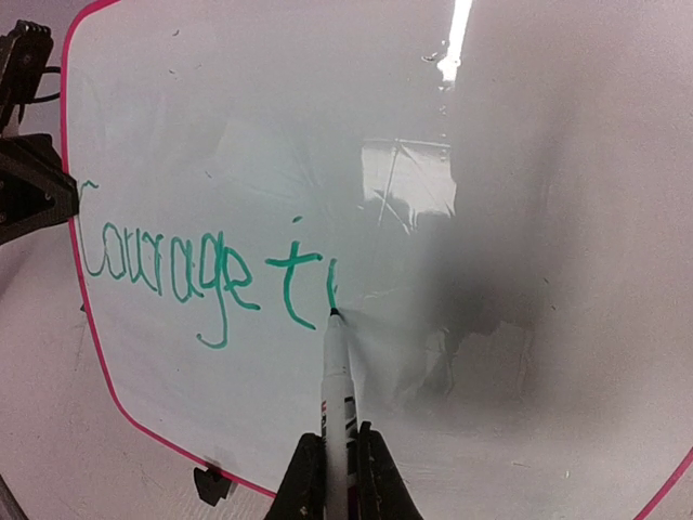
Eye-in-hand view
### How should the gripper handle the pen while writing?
Hold it firmly and press the tip lightly against the board so the strokes stay even.

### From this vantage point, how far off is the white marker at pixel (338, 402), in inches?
roughly 3.9 inches

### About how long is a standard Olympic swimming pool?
50 metres

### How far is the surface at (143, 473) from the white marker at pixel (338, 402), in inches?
roughly 9.9 inches

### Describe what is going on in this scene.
A gripper is holding a pen against a glossy white board with a pink edge. Green handwriting runs across the left part of the board, and the pen is at the end of it. Light reflects off the surface, and a dark clamp-like object sits at the left edge.

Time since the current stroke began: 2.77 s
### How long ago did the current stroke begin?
The current stroke began 2.77 s ago.

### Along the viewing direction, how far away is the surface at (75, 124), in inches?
roughly 6.3 inches

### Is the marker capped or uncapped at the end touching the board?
It is uncapped, with its dark tip against the board.

